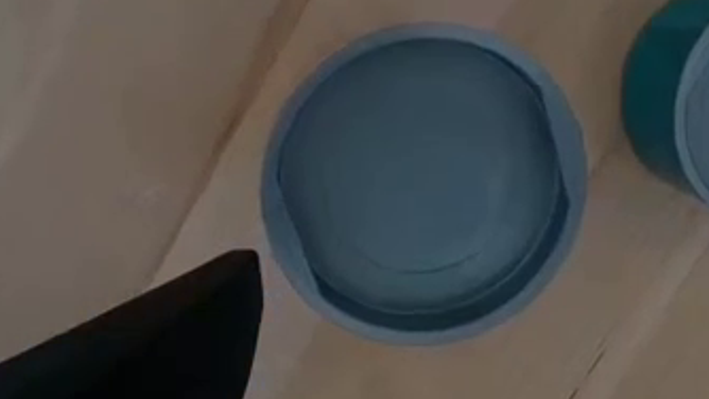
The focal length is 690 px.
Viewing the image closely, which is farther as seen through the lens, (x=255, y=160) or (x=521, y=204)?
(x=255, y=160)

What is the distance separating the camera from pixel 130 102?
0.610ft

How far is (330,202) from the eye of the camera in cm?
14.2

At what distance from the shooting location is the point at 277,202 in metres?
0.137

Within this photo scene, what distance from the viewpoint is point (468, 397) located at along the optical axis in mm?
216

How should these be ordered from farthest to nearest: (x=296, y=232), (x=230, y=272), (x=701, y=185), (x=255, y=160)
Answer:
(x=255, y=160) > (x=701, y=185) > (x=296, y=232) > (x=230, y=272)

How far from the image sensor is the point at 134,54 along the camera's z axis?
18.2 centimetres

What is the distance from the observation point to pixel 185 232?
19.6 cm

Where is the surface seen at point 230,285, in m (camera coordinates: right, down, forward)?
(-0.016, 0.011, 0.096)

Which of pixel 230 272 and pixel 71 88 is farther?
pixel 71 88

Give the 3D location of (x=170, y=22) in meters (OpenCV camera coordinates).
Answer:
(-0.046, -0.045, 0.181)

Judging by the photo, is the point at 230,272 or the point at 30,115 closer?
the point at 230,272

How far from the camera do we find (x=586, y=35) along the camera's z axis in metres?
0.186

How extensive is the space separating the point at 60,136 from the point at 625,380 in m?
0.182

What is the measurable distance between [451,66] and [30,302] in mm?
135

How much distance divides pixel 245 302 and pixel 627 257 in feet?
0.472

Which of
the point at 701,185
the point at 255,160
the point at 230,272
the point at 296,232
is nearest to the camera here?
the point at 230,272

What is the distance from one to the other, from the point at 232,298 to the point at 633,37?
144 mm

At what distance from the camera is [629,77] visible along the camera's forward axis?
0.185m

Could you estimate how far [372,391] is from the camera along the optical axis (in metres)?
0.213

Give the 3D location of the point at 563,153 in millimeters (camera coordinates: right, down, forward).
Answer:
(43, -9, 136)

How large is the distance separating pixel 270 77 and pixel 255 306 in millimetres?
92

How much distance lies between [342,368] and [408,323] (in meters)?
0.068
